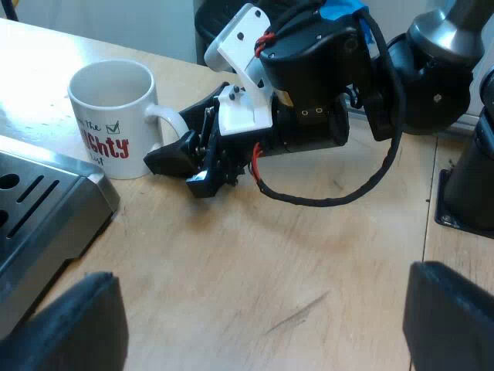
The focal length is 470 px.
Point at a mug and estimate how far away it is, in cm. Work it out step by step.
Pixel: (108, 116)
Edge pixels: (108, 58), (122, 179)
Apparent size = √((122 - 108)² + (179 - 58)²) = 122 px
Real size ≈ 12.1 cm
Distance from the camera = focal length · real size / apparent size = 470 · 12.1 / 122 = 46.6 cm
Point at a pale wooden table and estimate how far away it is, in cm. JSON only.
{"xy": [255, 270], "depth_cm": 42.3}
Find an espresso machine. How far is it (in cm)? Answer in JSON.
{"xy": [54, 216], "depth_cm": 38.3}
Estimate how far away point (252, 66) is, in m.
0.364
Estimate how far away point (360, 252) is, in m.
0.442
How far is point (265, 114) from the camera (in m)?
0.376
